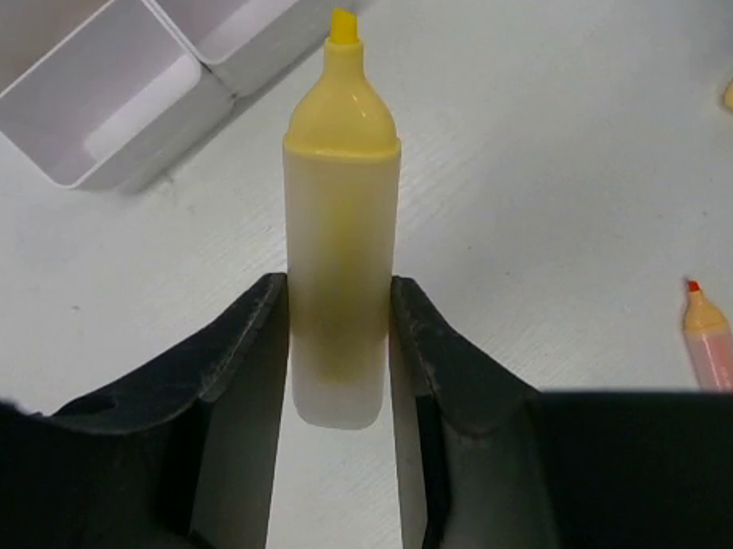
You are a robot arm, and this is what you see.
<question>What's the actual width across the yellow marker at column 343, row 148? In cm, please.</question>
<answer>Something like 2.3 cm.</answer>
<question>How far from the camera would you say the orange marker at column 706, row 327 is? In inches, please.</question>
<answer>It's roughly 13.5 in from the lens.</answer>
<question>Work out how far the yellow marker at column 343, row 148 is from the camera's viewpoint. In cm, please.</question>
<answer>The depth is 11.8 cm.</answer>
